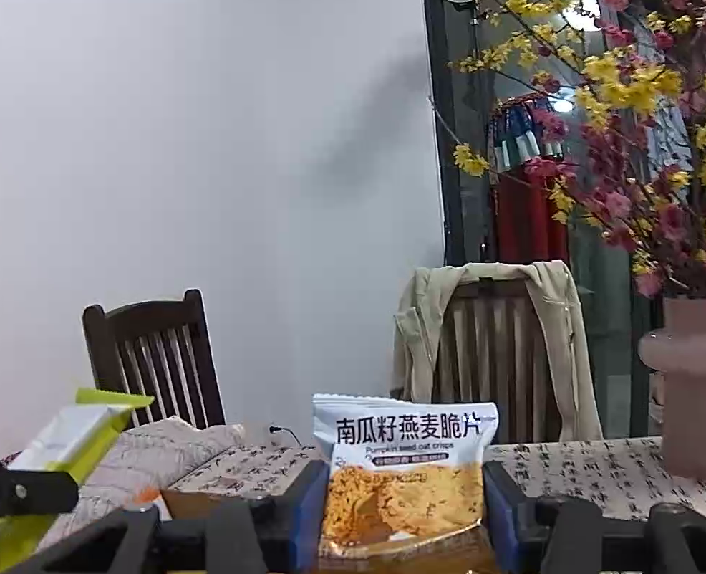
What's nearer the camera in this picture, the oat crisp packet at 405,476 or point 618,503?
The oat crisp packet at 405,476.
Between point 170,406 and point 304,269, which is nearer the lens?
Point 170,406.
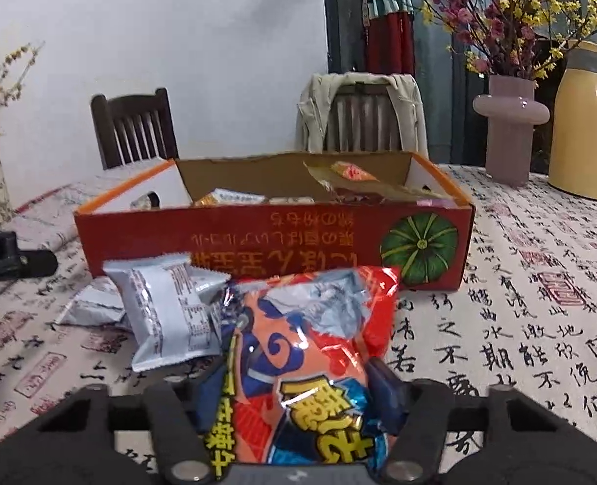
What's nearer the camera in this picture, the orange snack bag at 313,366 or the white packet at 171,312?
The orange snack bag.
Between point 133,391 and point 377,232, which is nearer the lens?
Point 133,391.
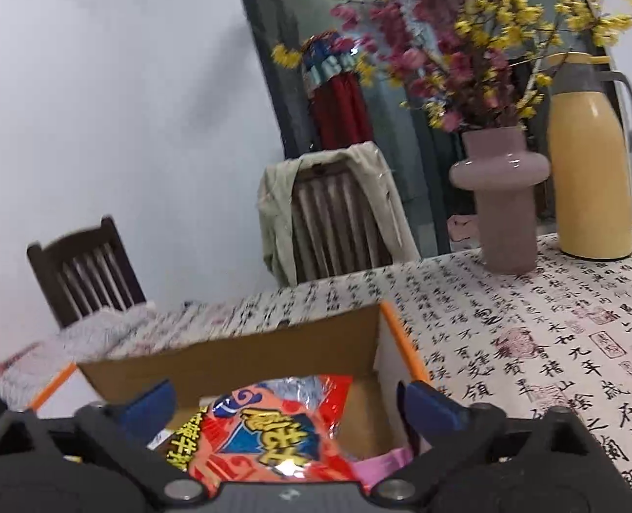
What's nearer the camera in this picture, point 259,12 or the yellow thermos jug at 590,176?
The yellow thermos jug at 590,176.
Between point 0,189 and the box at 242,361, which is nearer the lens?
The box at 242,361.
